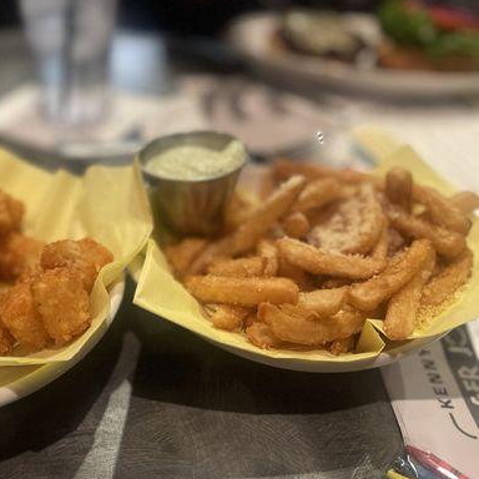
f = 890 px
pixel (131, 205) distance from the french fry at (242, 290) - 9.4 cm.
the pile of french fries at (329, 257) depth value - 48.1 cm.
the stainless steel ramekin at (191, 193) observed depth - 52.8 cm.
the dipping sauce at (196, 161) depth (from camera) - 54.9 cm.
